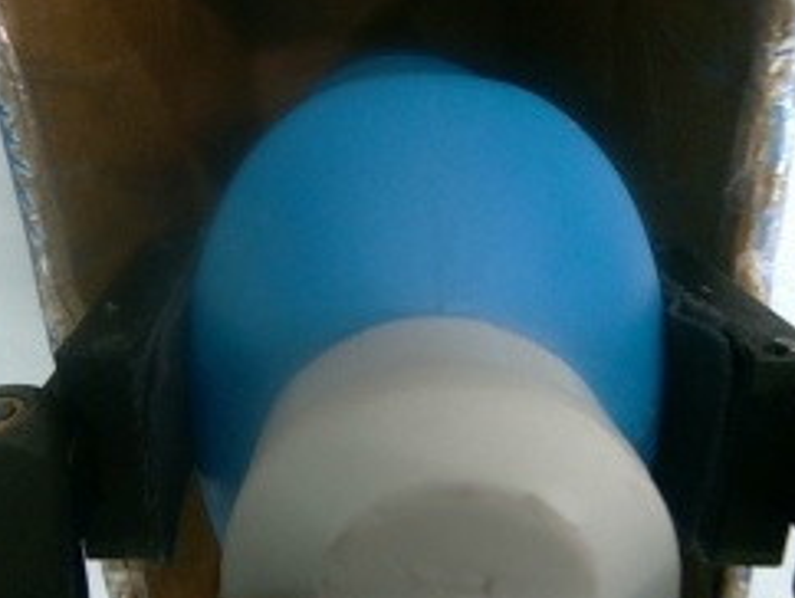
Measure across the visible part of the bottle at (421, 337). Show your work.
Actual size ≈ 5.6 cm
Opposite edges: (191, 340), (657, 335)
Size in the image = √((657 − 191)² + (340 − 335)²) = 466 px
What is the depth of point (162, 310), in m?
0.08
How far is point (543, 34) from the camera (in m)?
0.20
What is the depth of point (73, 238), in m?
0.10
